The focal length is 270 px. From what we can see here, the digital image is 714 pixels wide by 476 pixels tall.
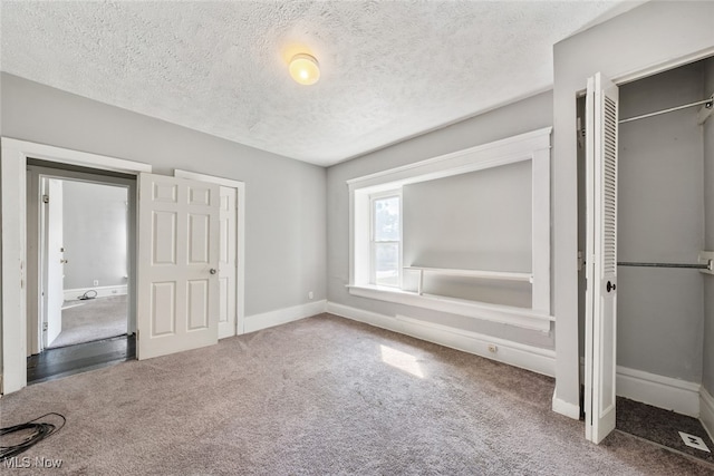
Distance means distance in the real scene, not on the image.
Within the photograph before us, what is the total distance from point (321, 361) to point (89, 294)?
6790 mm

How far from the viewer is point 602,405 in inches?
66.5

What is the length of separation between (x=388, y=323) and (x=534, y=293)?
1.98m

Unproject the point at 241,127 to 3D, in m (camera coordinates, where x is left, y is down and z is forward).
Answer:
(1.44, -1.38, 3.33)

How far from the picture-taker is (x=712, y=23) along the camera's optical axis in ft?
4.74

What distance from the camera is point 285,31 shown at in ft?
5.99

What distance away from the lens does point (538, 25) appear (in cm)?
180

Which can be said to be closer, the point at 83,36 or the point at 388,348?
the point at 83,36

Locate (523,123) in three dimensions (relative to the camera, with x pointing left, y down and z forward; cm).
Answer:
(-169, -116, 270)

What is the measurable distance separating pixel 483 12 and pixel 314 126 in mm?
2058

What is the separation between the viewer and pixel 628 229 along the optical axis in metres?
2.19

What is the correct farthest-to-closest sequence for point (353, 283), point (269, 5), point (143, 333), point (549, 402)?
point (353, 283) > point (143, 333) > point (549, 402) > point (269, 5)

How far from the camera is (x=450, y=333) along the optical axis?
3225 millimetres

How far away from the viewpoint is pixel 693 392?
6.24ft

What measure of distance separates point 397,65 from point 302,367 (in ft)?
9.57

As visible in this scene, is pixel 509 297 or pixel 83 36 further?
pixel 509 297

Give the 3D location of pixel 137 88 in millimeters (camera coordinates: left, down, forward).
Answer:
(2063, -1407, 2512)

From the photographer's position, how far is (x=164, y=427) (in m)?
1.83

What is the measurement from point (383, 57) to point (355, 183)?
2.41 metres

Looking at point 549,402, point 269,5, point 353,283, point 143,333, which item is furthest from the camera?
point 353,283

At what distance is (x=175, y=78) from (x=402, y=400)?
11.0ft

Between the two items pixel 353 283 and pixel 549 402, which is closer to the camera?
pixel 549 402

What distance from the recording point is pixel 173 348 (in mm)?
3084
